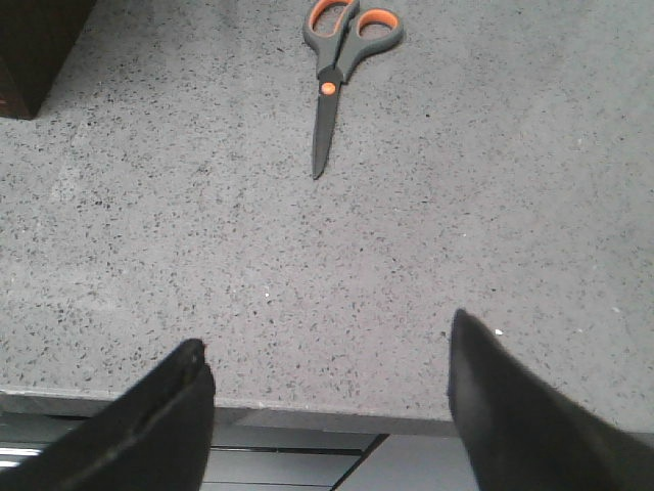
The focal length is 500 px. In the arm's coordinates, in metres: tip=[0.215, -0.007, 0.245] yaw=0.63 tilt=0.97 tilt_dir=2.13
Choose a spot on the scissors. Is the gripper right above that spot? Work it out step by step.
Scissors: pixel (341, 48)
Spot straight below the gripper: (308, 481)
Gap right in the picture ≈ 0.025 m
Gap up in the picture ≈ 0.307 m
Picture right, in the arm's axes = (cos(yaw), sin(yaw)) = (cos(0.63), sin(0.63)) = (0.808, 0.589)
Picture up, in the arm's axes = (-sin(yaw), cos(yaw)) = (-0.589, 0.808)
Move = gap right × picture right + gap up × picture up = 0.025 × (0.808, 0.589) + 0.307 × (-0.589, 0.808) = (-0.161, 0.263) m
Target = tip + move = (0.215, -0.007) + (-0.161, 0.263) = (0.054, 0.256) m
Distance to move = √((-0.161)² + 0.263²) = 0.308 m
Lined up (within 0.02 m)? 0.308 ≥ 0.02, so no
